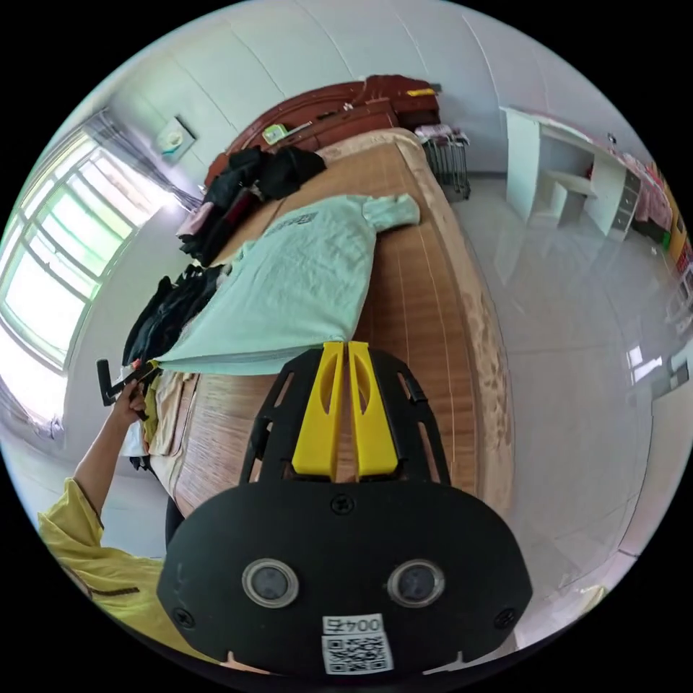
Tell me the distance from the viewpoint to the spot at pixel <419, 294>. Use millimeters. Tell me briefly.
The spot at pixel <419, 294> lies at roughly 418 millimeters from the camera.

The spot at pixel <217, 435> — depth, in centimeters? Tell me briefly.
The spot at pixel <217, 435> appears at a camera distance of 48.1 centimeters.

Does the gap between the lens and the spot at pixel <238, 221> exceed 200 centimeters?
No.

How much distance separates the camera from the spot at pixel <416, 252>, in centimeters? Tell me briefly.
The camera is separated from the spot at pixel <416, 252> by 46.8 centimeters.

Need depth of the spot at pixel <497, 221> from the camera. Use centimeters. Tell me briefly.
The depth of the spot at pixel <497, 221> is 108.8 centimeters.

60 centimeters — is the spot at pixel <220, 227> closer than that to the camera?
No.

